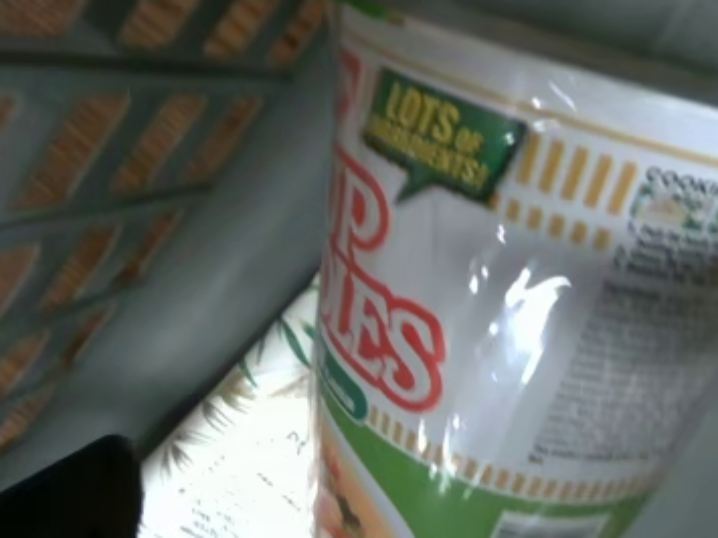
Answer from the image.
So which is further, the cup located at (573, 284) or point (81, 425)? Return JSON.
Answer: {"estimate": "point (81, 425)"}
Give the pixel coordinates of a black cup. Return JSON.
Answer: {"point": null}
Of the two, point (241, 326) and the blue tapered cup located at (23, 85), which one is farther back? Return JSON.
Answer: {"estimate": null}
